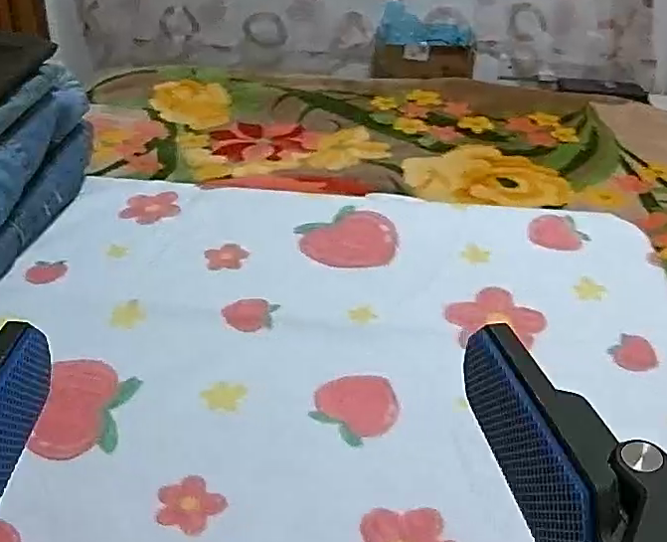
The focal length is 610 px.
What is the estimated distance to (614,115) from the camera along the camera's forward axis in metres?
1.387

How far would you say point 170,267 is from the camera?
48.1 cm

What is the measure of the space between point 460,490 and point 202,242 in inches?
11.64

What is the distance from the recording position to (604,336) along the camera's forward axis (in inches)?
16.39

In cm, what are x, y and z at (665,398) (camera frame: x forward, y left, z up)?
(36.6, -22.0, -9.1)

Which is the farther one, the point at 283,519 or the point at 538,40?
the point at 538,40

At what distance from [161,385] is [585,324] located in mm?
295

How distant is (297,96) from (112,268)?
1.031m

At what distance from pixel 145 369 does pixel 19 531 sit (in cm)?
14.1

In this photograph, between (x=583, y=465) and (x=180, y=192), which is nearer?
(x=583, y=465)

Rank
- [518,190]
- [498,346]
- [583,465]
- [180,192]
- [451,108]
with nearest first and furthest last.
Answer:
1. [583,465]
2. [498,346]
3. [180,192]
4. [518,190]
5. [451,108]

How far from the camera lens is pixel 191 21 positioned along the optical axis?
209.4 centimetres

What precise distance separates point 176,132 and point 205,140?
0.072 m

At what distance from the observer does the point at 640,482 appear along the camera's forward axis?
0.083m

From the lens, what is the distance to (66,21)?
2.071 m

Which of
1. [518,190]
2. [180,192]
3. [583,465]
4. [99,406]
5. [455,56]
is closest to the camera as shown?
[583,465]

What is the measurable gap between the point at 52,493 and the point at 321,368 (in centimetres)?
18.4

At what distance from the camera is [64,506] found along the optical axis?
30.5cm

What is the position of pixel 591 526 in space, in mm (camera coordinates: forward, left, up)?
(82, -39, -39)

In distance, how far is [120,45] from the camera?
216.4 cm

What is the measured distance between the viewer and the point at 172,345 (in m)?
0.413

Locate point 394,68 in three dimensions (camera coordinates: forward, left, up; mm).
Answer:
(1917, -203, 640)

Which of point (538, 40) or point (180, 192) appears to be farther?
point (538, 40)
